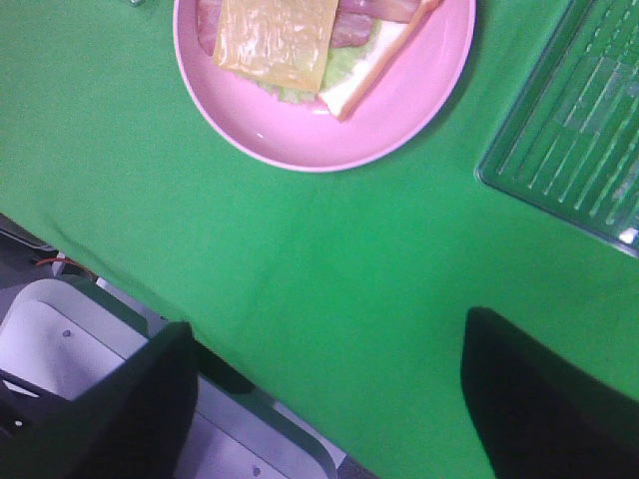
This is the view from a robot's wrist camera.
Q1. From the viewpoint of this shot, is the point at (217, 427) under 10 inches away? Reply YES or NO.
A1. NO.

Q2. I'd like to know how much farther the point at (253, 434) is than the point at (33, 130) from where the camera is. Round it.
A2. About 8 inches.

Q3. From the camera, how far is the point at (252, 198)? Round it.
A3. About 15 inches.

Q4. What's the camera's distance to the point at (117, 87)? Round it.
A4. About 16 inches.

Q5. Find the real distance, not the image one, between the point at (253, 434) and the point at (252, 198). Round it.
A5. About 14 inches.

